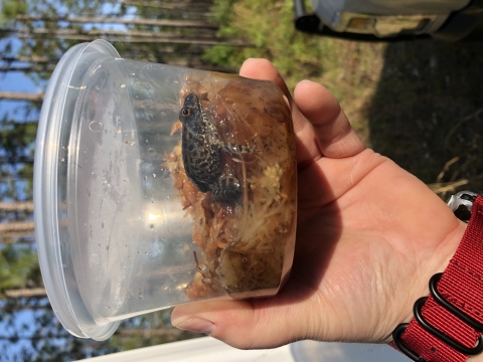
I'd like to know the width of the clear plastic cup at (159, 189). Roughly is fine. 12 centimetres
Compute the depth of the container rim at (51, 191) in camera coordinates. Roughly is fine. 19 centimetres
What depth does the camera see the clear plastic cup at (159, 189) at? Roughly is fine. 21 centimetres
